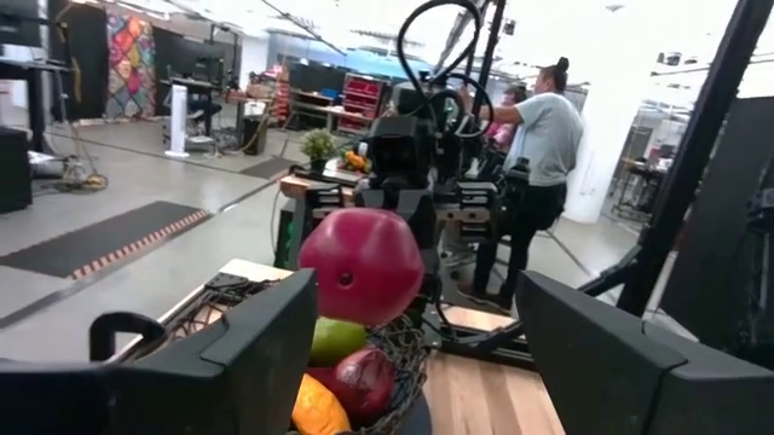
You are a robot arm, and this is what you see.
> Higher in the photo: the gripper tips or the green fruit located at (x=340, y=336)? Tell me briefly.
In the photo, the gripper tips appear higher than the green fruit located at (x=340, y=336).
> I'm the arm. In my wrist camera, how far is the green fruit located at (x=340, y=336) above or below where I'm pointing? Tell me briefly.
Should be 27 centimeters down.
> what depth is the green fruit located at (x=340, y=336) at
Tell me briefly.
Looks like 53 centimeters.
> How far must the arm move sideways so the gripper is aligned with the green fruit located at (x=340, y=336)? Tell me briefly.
About 8 centimeters to the left, I think.
